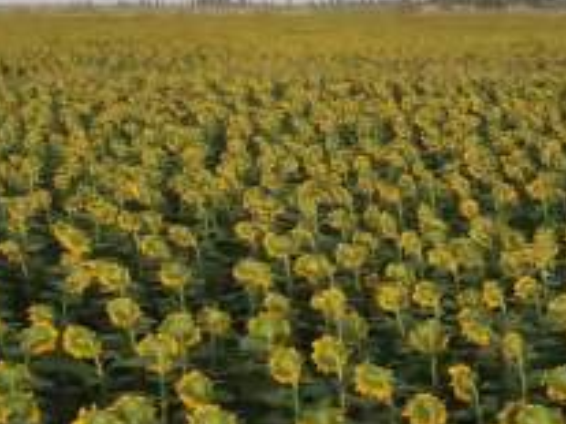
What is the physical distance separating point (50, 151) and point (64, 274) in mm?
5860

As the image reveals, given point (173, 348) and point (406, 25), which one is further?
point (406, 25)

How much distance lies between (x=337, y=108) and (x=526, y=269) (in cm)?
904

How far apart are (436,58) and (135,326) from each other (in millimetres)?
21450

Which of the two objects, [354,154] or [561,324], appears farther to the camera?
[354,154]

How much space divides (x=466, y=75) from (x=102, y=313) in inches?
584

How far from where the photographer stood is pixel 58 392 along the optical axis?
6362mm

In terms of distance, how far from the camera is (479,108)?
15.3m

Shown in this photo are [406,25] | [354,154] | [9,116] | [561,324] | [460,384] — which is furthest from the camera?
[406,25]

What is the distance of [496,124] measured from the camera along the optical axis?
14058 mm

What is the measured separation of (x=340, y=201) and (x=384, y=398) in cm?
503

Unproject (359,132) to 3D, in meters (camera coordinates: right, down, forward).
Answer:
(0.78, -0.80, 14.22)

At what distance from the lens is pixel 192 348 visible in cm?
655

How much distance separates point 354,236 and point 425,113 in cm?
639

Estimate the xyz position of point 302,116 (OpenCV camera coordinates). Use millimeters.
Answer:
(237, -1097, 16289)

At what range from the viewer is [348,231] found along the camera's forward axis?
8672 millimetres

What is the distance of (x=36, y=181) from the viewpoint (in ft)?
38.2

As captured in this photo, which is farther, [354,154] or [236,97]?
[236,97]

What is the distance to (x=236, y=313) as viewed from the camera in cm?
775

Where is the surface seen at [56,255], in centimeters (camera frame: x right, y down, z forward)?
(-150, 30, 967)

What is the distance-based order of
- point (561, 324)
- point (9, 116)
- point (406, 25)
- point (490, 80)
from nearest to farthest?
point (561, 324)
point (9, 116)
point (490, 80)
point (406, 25)

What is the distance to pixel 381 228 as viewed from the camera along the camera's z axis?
8186 millimetres

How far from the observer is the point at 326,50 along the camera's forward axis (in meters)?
30.2
